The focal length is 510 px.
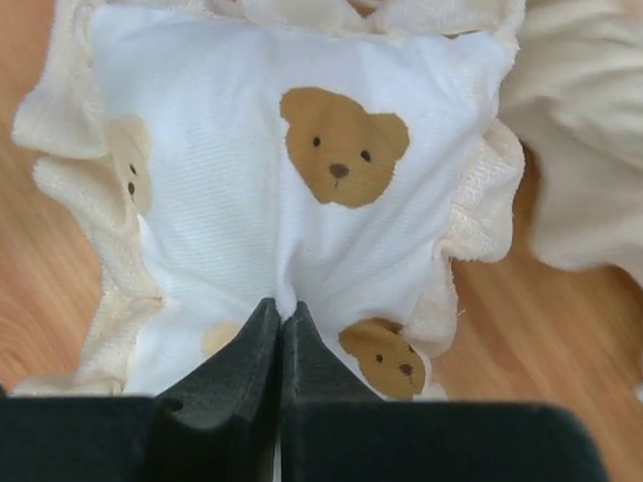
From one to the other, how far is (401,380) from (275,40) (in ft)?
0.38

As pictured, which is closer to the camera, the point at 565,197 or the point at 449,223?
the point at 449,223

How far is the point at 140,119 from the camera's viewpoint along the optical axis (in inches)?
5.97

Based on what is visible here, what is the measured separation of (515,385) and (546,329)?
0.127ft

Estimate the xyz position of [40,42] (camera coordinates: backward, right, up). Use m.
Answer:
(-0.297, -0.169, 0.120)

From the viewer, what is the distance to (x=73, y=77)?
0.556 feet

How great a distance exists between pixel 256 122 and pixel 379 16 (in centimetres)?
7.0

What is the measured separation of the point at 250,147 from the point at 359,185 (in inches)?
1.32

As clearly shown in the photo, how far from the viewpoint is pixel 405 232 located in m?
0.16

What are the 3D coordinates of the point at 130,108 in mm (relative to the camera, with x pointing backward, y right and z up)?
(-153, -59, 41)

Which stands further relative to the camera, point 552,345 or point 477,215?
point 552,345

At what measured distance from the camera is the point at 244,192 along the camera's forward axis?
0.480ft

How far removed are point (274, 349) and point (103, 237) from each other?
0.326 feet

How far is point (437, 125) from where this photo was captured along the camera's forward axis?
0.517ft

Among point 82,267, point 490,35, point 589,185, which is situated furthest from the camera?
point 82,267

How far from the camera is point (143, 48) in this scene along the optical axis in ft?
0.51

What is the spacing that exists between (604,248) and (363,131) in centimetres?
13.4

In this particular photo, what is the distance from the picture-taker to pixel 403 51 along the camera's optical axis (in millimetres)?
162

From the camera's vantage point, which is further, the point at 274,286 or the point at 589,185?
the point at 589,185

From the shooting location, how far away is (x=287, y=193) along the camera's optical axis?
0.14 metres

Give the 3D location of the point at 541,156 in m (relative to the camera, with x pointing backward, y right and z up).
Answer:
(-0.245, 0.106, 0.041)

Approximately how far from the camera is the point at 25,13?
0.30 meters

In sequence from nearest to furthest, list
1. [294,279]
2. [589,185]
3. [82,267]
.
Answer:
[294,279] → [589,185] → [82,267]
